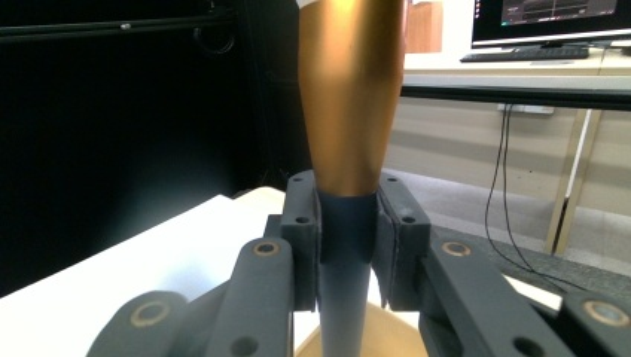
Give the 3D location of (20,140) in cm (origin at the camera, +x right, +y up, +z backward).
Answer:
(-85.0, 10.6, -92.5)

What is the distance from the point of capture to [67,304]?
1.263 ft

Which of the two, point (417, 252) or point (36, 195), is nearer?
point (417, 252)

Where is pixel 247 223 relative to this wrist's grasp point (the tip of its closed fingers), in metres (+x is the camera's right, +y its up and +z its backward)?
(-0.114, -0.066, -0.394)

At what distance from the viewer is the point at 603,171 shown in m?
1.071

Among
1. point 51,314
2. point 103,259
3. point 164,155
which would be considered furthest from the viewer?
point 164,155

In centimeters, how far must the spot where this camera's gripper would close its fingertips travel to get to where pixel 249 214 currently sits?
43.7

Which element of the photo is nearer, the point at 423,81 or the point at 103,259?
the point at 103,259

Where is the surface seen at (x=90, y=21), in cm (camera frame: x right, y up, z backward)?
(-70.2, 48.7, -100.1)

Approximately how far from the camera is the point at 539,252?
1.323 metres

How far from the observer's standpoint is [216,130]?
1421 millimetres

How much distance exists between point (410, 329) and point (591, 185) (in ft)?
4.223

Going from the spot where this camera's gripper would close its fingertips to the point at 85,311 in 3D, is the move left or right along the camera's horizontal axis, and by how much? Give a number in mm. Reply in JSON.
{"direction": "left", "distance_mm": 275}

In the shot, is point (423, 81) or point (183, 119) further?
point (183, 119)

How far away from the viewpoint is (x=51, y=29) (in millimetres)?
925

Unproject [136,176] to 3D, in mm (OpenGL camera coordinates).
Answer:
(-655, 4, -1178)

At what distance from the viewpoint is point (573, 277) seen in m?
1.191

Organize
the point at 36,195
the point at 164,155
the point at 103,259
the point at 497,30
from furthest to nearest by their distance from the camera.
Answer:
1. the point at 497,30
2. the point at 164,155
3. the point at 36,195
4. the point at 103,259

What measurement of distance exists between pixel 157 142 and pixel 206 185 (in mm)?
279

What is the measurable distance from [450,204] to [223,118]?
1.106m

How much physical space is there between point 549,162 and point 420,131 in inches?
19.15

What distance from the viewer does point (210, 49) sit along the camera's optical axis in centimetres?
133.8

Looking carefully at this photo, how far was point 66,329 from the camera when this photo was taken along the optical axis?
1.151ft

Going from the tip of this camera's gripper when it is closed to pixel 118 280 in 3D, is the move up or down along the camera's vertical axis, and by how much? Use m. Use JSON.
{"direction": "down", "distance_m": 0.127}

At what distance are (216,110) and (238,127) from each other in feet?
0.469

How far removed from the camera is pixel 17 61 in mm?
892

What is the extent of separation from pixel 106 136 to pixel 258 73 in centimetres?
63.0
